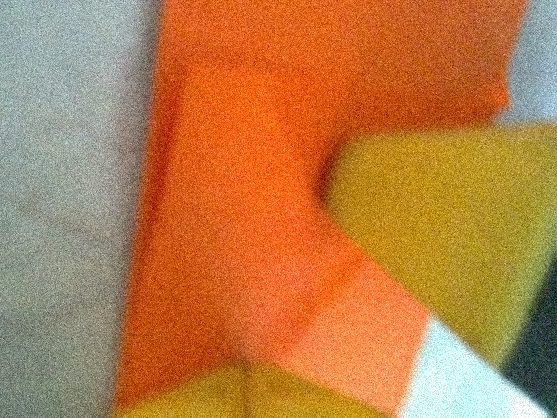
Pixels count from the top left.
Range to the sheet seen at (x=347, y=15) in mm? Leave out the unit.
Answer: 82
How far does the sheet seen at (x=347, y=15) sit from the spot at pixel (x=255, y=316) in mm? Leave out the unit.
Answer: 56
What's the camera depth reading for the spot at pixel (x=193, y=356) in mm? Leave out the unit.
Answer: 82
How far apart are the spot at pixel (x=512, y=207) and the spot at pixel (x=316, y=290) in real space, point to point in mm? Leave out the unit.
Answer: 45
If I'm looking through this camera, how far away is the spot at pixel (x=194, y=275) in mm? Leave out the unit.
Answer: 77
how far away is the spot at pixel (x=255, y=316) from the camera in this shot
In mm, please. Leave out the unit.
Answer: 90
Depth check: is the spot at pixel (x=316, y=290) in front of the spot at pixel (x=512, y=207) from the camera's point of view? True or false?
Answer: false
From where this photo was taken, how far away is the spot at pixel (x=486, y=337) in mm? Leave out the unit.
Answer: 69
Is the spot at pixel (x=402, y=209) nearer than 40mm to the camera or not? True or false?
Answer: false
